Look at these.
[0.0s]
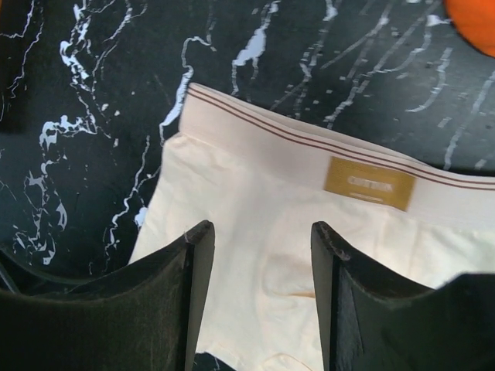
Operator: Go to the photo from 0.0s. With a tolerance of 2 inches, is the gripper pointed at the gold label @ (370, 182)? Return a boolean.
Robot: false
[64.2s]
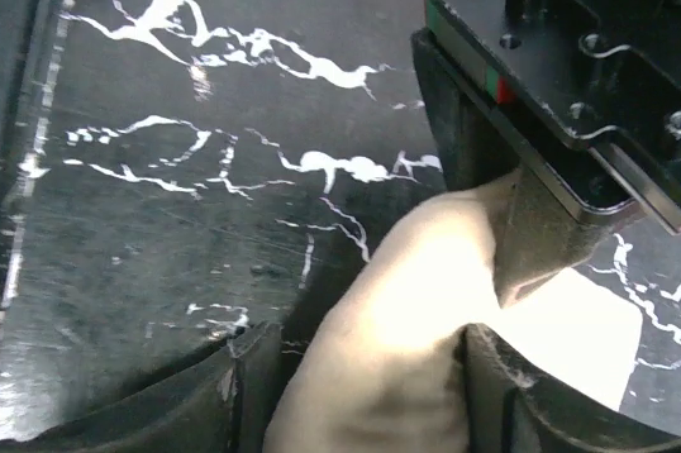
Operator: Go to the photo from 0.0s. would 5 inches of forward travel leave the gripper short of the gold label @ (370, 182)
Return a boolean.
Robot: false
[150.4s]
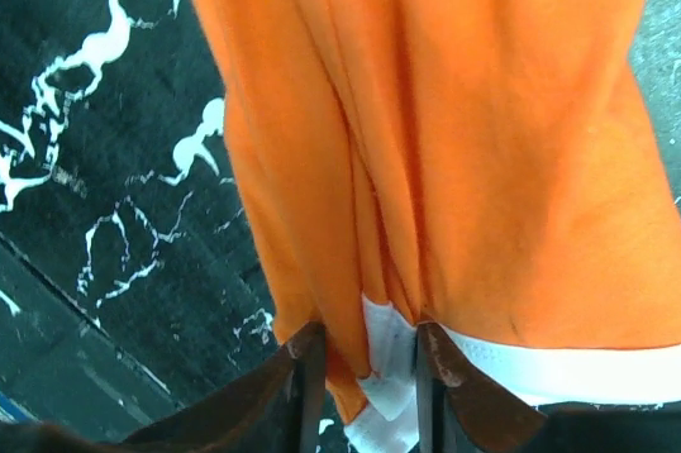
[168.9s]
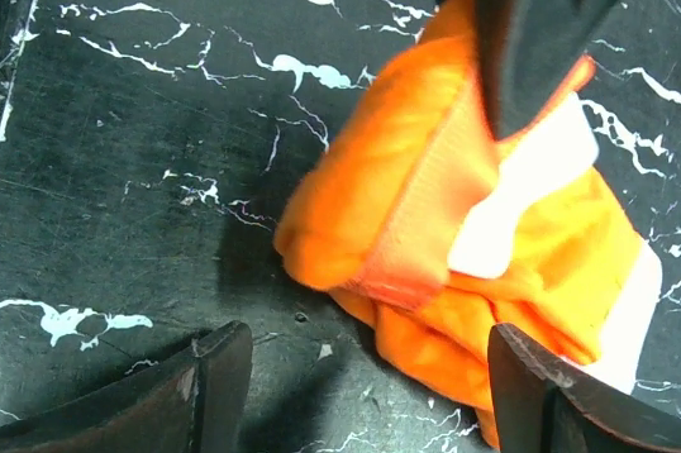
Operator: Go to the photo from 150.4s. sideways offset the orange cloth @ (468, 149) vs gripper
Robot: Should be 1 inch right.
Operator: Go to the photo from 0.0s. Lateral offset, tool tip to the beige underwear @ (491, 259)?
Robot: 6 inches right, roughly.
